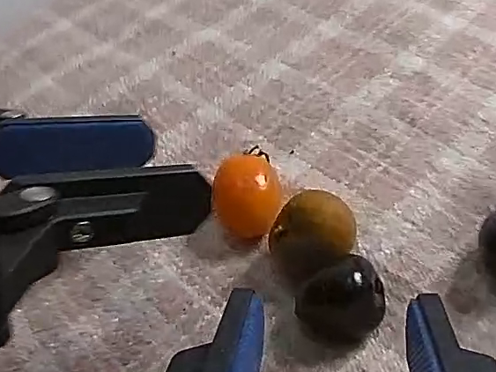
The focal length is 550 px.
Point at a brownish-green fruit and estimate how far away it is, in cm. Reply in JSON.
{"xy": [313, 232], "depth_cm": 16.2}
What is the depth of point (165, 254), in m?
0.183
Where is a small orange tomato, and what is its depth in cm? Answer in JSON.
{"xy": [246, 194], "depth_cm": 17.9}
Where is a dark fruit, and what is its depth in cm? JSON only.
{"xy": [341, 299], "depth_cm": 14.7}
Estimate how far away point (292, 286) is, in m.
0.171
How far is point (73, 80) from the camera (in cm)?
25.8
